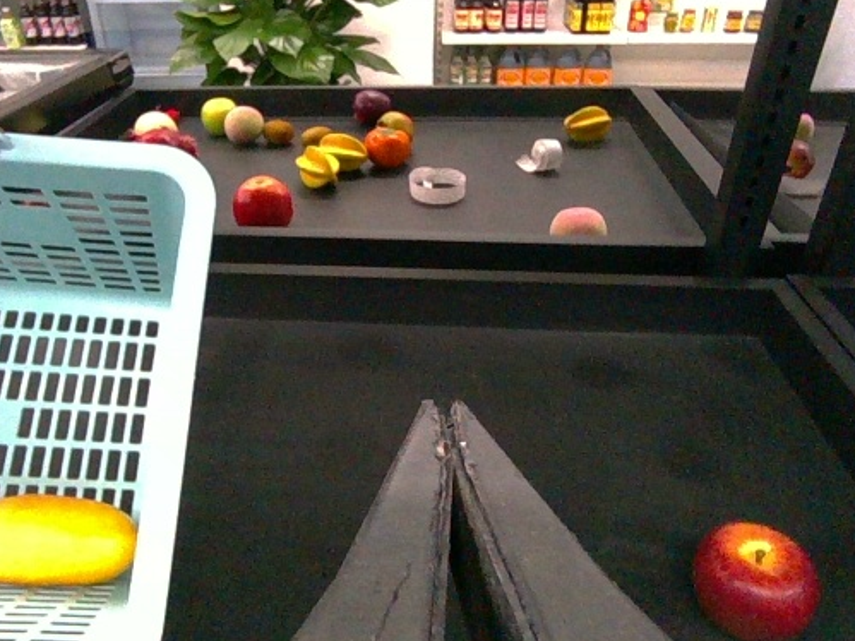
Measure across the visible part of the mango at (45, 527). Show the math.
Physical size ≈ 5.6 cm
Opposite edges: (42, 585), (47, 494)
Size in pixels = √((47 − 42)² + (585 − 494)²) = 91 px
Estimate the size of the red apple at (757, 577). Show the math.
Physical size ≈ 8.5 cm
Opposite edges: (730, 632), (781, 531)
Size in pixels = √((781 − 730)² + (632 − 531)²) = 113 px
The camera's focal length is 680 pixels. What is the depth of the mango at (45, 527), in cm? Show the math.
Depth = focal length × physical size ÷ size in pixels = 680 × 5.6 ÷ 91 = 41.8 cm
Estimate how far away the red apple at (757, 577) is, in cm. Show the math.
Depth = focal length × physical size ÷ size in pixels = 680 × 8.5 ÷ 113 = 51.2 cm
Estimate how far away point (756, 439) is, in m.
0.677
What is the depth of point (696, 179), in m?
1.096
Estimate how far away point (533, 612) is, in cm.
6.1
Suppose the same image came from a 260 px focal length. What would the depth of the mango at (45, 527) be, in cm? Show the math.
Depth = focal length × physical size ÷ size in pixels = 260 × 5.6 ÷ 91 = 16.0 cm
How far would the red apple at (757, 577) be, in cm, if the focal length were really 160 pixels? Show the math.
Depth = focal length × physical size ÷ size in pixels = 160 × 8.5 ÷ 113 = 12.0 cm
